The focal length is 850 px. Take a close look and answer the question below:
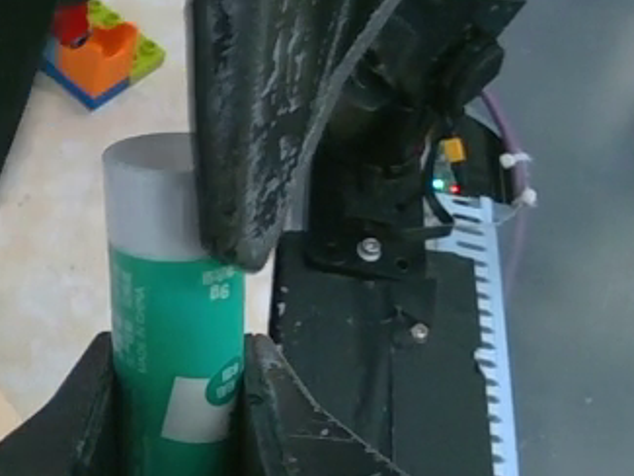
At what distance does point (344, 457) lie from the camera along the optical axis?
0.095m

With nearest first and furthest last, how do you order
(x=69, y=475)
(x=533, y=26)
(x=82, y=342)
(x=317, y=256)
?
(x=69, y=475), (x=82, y=342), (x=317, y=256), (x=533, y=26)

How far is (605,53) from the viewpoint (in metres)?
0.666

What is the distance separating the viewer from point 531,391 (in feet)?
1.555

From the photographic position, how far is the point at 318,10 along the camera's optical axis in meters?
0.105

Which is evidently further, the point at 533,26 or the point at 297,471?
the point at 533,26

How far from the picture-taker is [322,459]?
0.095m

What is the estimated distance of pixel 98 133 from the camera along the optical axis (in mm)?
483

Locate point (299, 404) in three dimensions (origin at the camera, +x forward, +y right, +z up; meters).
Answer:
(0.114, -0.003, -0.022)

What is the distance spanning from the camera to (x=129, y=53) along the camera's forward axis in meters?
0.484

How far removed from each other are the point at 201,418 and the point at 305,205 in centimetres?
37.3

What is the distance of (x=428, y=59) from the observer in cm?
41.2

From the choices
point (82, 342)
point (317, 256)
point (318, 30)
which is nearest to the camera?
point (318, 30)

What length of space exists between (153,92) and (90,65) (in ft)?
0.165

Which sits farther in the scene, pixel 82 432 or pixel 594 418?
pixel 594 418

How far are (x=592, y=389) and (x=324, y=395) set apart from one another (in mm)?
155

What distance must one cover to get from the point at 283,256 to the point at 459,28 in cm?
15.2

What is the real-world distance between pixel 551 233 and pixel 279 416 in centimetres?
46.1

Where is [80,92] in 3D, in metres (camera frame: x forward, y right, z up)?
(0.487, -0.141, 0.087)

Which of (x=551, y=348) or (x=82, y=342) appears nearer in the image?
(x=82, y=342)

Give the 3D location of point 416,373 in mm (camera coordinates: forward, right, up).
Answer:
(453, 50, -71)

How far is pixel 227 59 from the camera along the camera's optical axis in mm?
90

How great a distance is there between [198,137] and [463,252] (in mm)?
426
